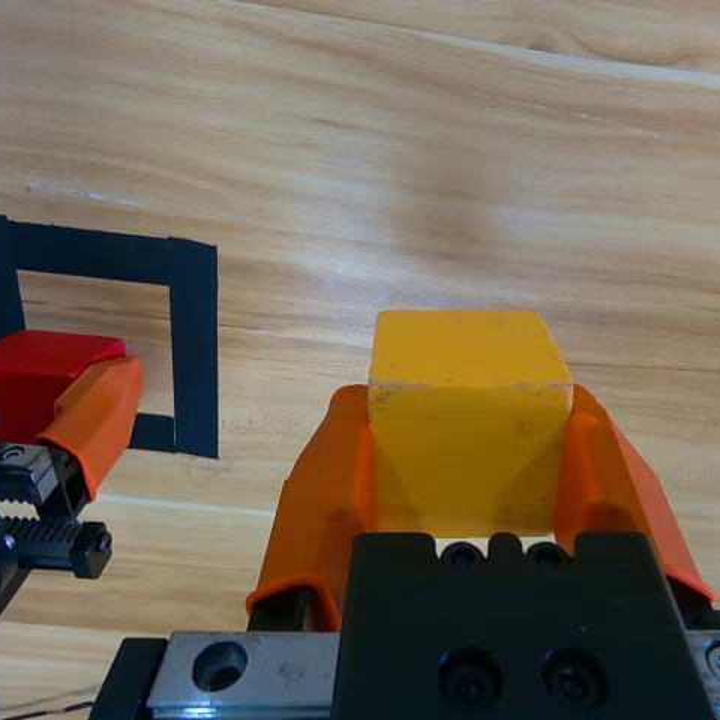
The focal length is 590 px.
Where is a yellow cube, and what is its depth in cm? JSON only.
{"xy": [470, 386], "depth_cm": 11.8}
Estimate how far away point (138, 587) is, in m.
0.309
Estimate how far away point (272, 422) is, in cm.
27.1
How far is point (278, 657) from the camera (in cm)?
7.3
